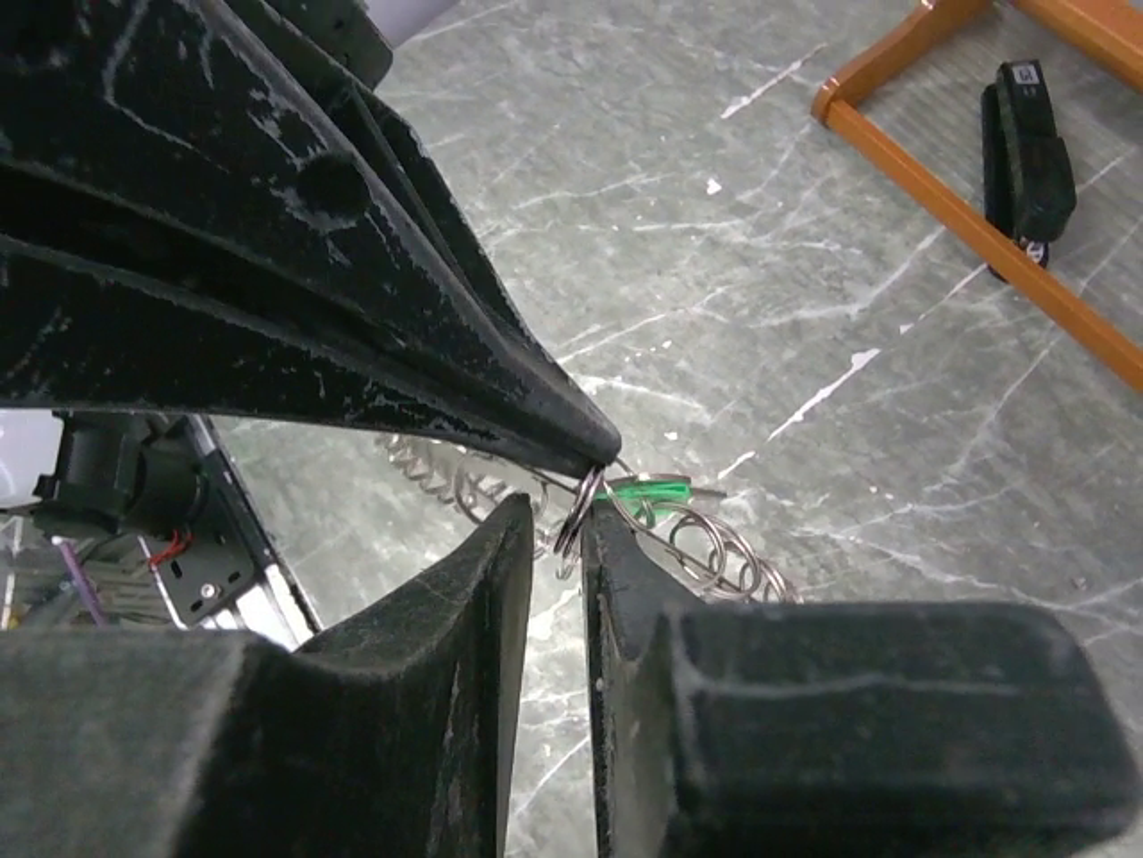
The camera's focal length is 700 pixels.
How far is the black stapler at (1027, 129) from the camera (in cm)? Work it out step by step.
True span ~ 13.7 cm
Opposite edges: (1026, 59), (1030, 256)
Apparent span = sqrt((1030 - 1026)**2 + (256 - 59)**2) = 197 px
Distance = focal length * true span / apparent span = 700 * 13.7 / 197 = 48.7 cm
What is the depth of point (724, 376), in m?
0.50
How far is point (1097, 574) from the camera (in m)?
0.42
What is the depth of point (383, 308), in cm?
9.4
